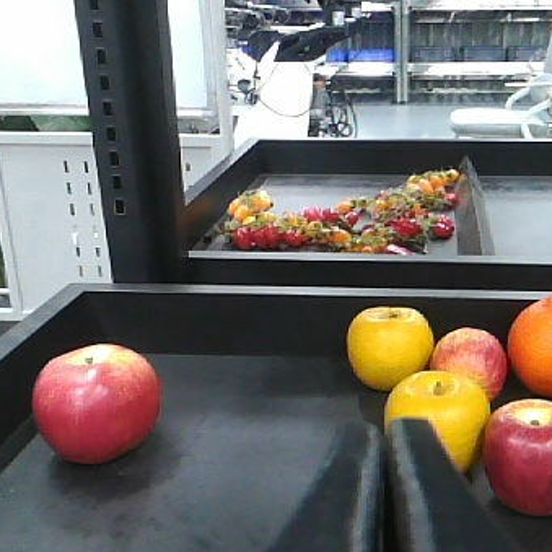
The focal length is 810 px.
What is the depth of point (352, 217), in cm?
124.6
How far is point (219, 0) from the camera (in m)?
1.42
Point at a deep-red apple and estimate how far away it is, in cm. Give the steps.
Location: (96, 393)
Edge pixels: (81, 349), (116, 456)
Size in pixels = sqrt((116 - 81)^2 + (456 - 349)^2) = 113 px
True size ≈ 8.9 cm
Distance = focal length * true size / size in pixels = 810 * 8.9 / 113 = 63.8 cm
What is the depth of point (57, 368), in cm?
63.3
